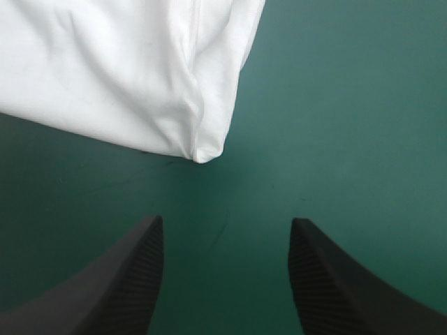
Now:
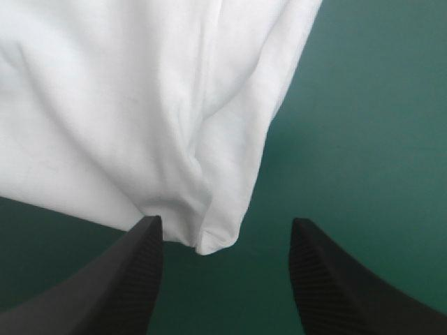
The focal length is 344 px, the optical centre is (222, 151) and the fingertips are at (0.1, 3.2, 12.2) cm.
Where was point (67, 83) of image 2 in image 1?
[102, 38]
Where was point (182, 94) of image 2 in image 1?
[183, 30]
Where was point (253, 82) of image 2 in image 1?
[228, 37]
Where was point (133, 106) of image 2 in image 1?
[148, 48]
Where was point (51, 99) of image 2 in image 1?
[90, 49]
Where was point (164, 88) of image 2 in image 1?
[171, 25]
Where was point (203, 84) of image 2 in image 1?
[196, 24]
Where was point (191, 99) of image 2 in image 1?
[189, 34]
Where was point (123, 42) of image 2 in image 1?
[141, 9]
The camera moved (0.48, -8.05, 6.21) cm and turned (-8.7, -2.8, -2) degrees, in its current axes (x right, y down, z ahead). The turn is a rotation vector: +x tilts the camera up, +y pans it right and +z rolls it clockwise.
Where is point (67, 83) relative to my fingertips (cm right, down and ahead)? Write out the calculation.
Same point in image 1: (102, 38)
Lens distortion: small
Without the rotation = (102, 38) rotated by (8.7, 2.8, 2) degrees = (119, -25)
Shift in y = -25 - 83 = -108 px
Pixels from centre = -25 - 151 = -176 px
Depth = (focal length * move down - pixels from centre * move ahead) / shift = (344 * (-8.05) - (-176) * 6.21) / (-108) = (-2769.2 - (-1092.96)) / (-108) = -1676.24 / (-108) = 15.5 cm
Right of the camera = (x - centre x) * depth / focal length = (67 - 222) * 15.5 / 344 = -7.0 cm
Down from the camera = (y - centre y) * depth / focal length = (83 - 151) * 15.5 / 344 = -3.1 cm
From the fingertips = (right, down, depth) - fingertips = (-7.0, -3.1, 15.5) - (0.1, 3.2, 12.2) = (-7.1, -6.3, 3.3) cm
Would closing now pinch that exact spot? no
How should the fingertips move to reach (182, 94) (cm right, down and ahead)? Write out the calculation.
Same point in image 1: (183, 30)
Lens distortion: small
Without the rotation = (183, 30) rotated by (8.7, 2.8, 2) degrees = (203, -33)
Shift in y = -33 - 94 = -127 px
Pixels from centre = -33 - 151 = -184 px
Depth = (focal length * move down - pixels from centre * move ahead) / shift = (344 * (-8.05) - (-184) * 6.21) / (-127) = (-2769.2 - (-1142.64)) / (-127) = -1626.56 / (-127) = 12.8 cm
Right of the camera = (x - centre x) * depth / focal length = (182 - 222) * 12.8 / 344 = -1.5 cm
Down from the camera = (y - centre y) * depth / focal length = (94 - 151) * 12.8 / 344 = -2.1 cm
From the fingertips = (right, down, depth) - fingertips = (-1.5, -2.1, 12.8) - (0.1, 3.2, 12.2) = (-1.6, -5.3, 0.6) cm
Would closing now pinch that exact spot? no
